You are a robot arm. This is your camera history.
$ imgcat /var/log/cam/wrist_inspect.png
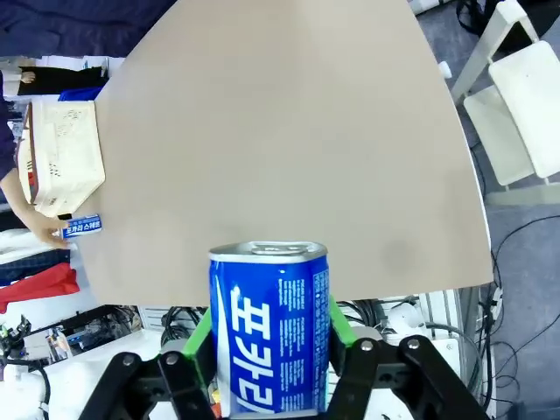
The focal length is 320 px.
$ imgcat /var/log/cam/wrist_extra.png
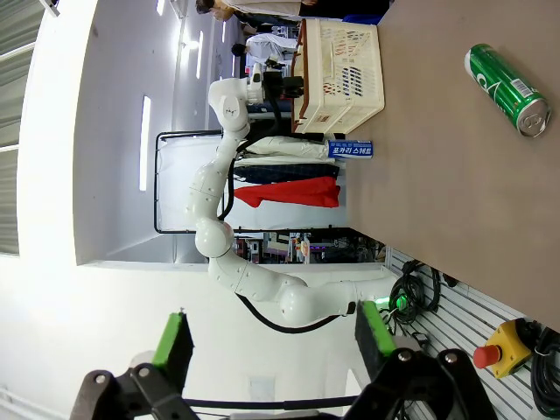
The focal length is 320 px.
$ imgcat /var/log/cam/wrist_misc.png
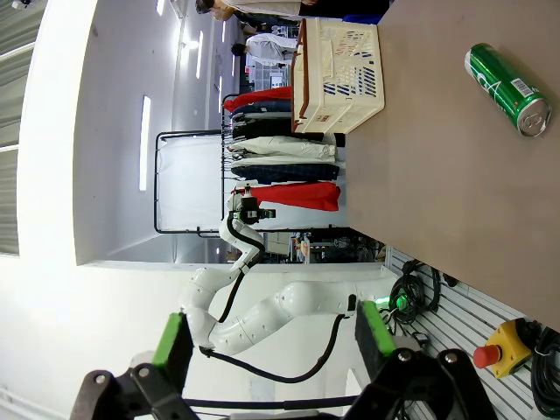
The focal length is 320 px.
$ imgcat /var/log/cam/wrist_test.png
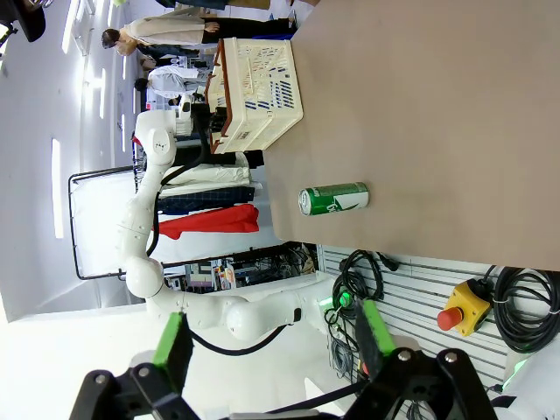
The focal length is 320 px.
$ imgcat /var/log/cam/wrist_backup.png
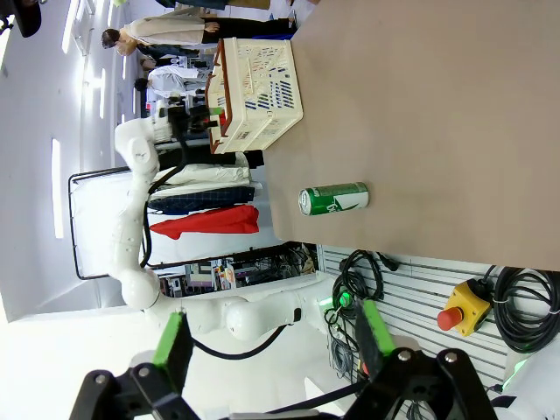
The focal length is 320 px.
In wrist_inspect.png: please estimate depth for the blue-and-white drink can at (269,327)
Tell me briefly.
0.097 m or so.

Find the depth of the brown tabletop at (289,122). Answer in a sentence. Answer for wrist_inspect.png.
I'd estimate 0.403 m.

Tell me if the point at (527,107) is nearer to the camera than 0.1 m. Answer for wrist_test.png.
No

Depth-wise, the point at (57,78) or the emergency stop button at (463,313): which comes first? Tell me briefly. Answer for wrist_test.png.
The emergency stop button at (463,313), I think.

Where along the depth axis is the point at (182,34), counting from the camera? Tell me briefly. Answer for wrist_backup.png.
Depth: 2.309 m.

